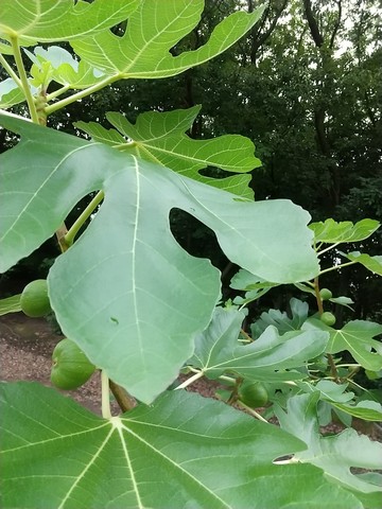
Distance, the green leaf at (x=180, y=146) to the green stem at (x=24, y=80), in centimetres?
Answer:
20.0 centimetres
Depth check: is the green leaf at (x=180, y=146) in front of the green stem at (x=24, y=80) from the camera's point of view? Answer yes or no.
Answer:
no
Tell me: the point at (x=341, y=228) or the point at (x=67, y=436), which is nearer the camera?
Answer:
the point at (x=67, y=436)
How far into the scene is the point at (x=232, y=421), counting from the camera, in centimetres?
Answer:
54.2 centimetres
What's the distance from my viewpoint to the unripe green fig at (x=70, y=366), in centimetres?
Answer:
58.3 centimetres
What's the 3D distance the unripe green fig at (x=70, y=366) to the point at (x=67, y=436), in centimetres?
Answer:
7.1 centimetres
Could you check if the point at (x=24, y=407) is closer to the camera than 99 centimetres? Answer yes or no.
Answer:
yes
